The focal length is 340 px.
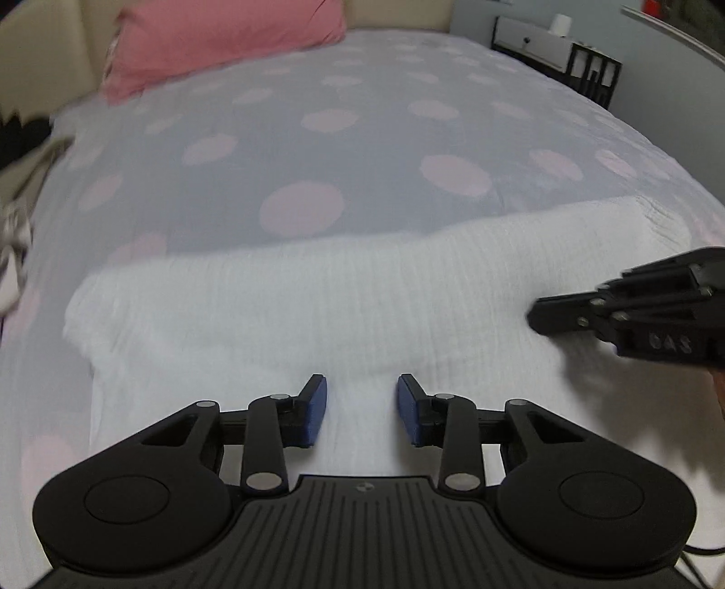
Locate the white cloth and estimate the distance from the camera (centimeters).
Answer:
[344,308], 18.0 centimeters

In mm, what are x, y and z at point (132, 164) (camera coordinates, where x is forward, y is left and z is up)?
(314, 284, 168)

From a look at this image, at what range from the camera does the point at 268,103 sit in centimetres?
39.7

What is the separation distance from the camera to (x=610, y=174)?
323 mm

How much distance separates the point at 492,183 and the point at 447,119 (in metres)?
0.15

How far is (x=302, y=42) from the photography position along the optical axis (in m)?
0.71

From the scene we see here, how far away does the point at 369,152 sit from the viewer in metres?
0.30

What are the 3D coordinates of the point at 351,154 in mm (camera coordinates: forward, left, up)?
(296, 12, 139)

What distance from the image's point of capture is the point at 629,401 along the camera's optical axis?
5.69 inches

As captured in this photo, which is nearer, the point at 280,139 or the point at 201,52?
the point at 280,139

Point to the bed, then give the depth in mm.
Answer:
[316, 150], 302 mm

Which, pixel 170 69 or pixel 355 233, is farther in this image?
pixel 170 69

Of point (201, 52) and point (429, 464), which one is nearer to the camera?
point (429, 464)

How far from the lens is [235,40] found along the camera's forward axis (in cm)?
64.8

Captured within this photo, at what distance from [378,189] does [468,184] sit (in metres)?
0.08

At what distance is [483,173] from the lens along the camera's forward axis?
0.931ft

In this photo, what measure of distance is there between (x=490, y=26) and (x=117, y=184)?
5.532 feet

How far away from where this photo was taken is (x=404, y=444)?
0.14 metres

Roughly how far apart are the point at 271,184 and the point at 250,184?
0.066 feet
